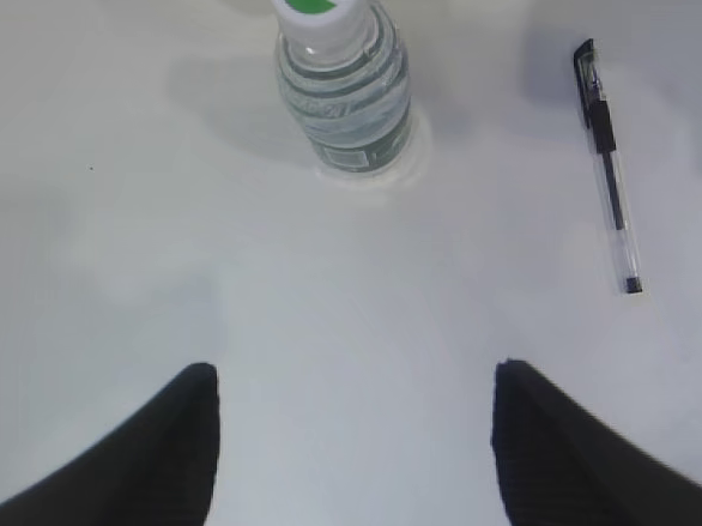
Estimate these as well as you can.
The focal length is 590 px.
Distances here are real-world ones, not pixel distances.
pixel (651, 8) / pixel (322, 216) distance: 22.9 centimetres
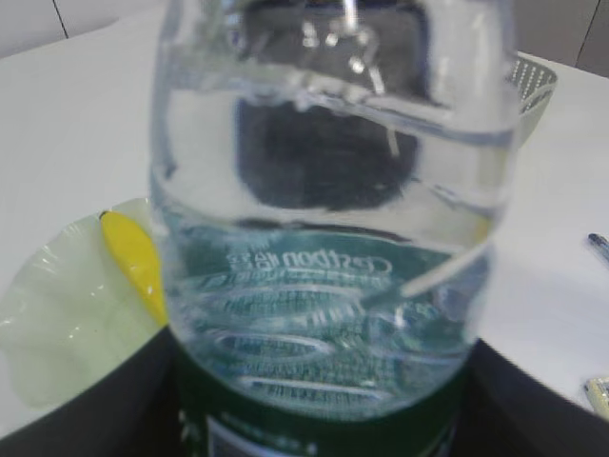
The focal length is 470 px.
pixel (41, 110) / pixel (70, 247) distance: 37.3 centimetres
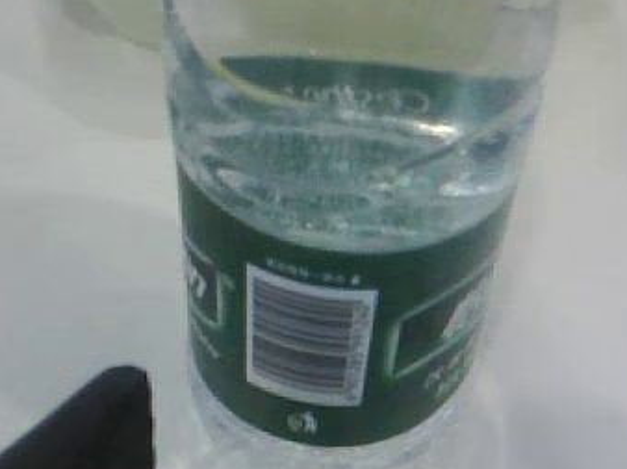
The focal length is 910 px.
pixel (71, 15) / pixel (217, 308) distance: 18.8 centimetres
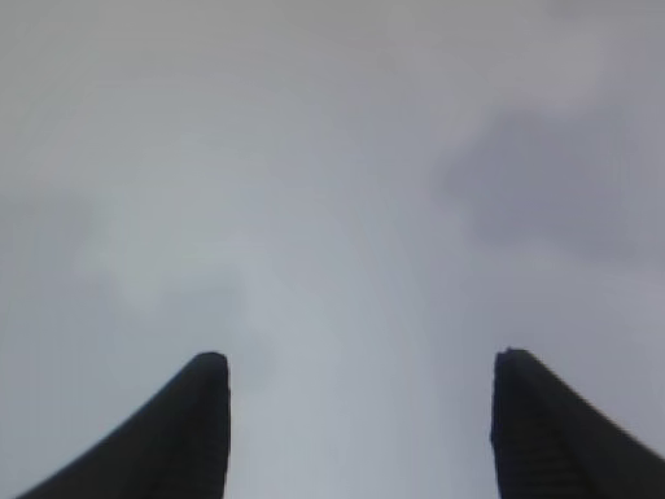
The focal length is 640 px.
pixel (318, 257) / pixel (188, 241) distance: 7.1 centimetres
